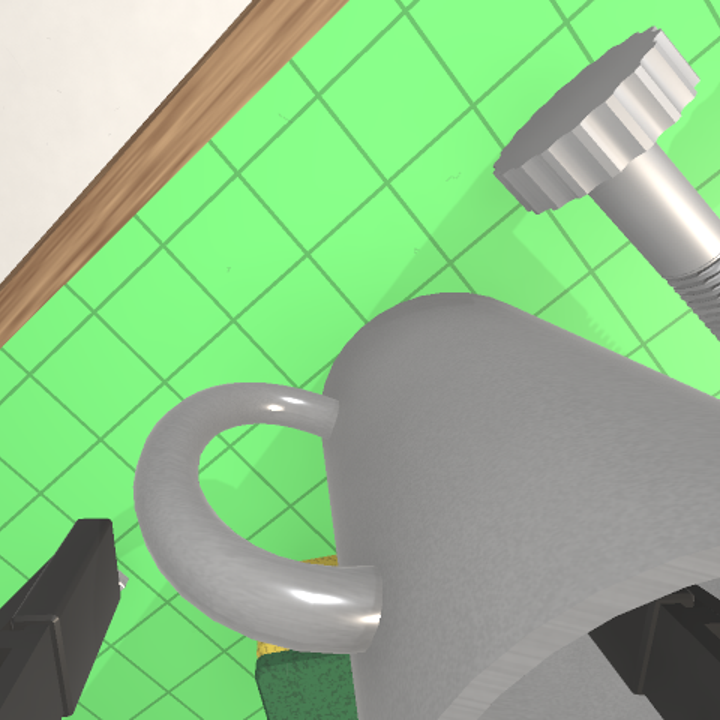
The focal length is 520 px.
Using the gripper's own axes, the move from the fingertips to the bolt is 7 centimetres right, 7 centimetres up and 3 centimetres forward.
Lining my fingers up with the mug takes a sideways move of 1 centimetre right.
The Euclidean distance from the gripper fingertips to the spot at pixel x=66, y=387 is 10 centimetres.
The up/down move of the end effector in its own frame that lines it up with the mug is 3 centimetres up.
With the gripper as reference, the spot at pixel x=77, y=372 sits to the left.
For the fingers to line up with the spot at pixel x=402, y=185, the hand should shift 2 centimetres right.
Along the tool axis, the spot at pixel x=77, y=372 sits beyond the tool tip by 6 centimetres.
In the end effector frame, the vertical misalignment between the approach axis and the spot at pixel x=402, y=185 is 7 centimetres up.
